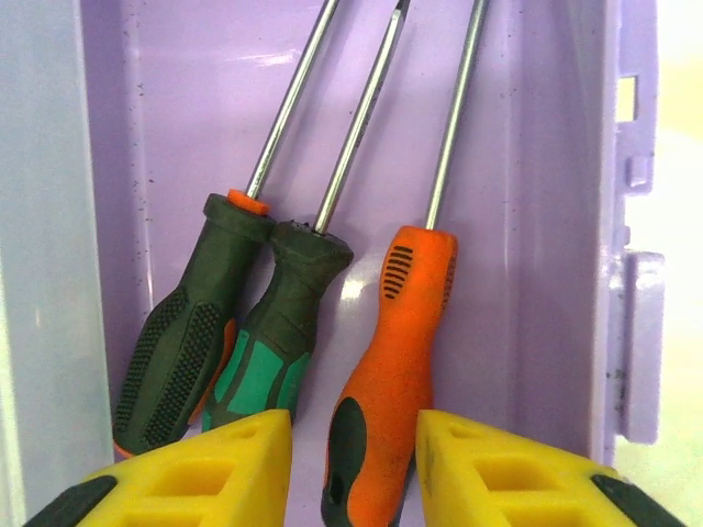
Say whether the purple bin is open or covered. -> Open.
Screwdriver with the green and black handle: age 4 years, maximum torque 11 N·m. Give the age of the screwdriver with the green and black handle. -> The screwdriver with the green and black handle is 4 years old.
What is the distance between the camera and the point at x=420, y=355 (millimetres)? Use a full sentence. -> In this image, the depth of the point at x=420, y=355 is roughly 126 millimetres.
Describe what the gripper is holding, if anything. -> It doesn't appear to be holding anything yet, though its yellow jaws are on either side of the orange screwdriver's handle.
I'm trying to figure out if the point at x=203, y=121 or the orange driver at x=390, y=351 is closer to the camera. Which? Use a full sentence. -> Comparing the point at x=203, y=121 and the orange driver at x=390, y=351, the smaller distance from the camera belongs to the orange driver at x=390, y=351.
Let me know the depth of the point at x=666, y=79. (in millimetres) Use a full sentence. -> The point at x=666, y=79 has a depth from the camera of 126 millimetres.
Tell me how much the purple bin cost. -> Can't tell from the photo.
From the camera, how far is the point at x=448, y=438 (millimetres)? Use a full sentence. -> From the lens, the point at x=448, y=438 is about 76 millimetres away.
